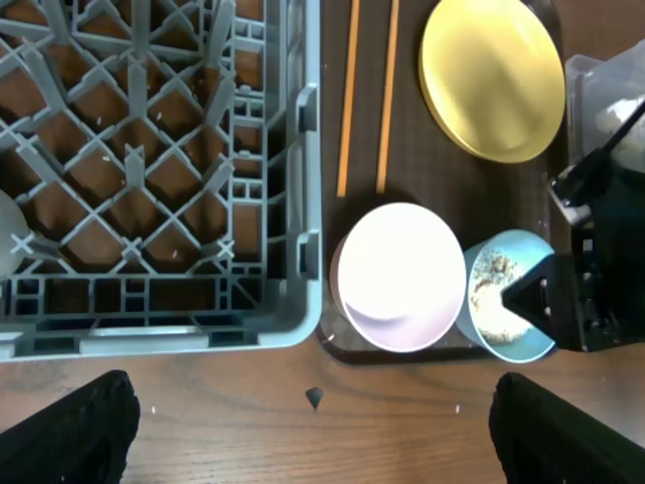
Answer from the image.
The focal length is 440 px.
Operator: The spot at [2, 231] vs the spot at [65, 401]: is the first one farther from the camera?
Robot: yes
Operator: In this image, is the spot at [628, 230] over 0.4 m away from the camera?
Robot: no
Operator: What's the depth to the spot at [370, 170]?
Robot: 0.402 m
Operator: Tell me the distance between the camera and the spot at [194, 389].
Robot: 0.333 m
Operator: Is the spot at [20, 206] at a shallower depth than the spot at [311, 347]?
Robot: yes
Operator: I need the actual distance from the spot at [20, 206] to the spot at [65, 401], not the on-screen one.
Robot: 0.270 m
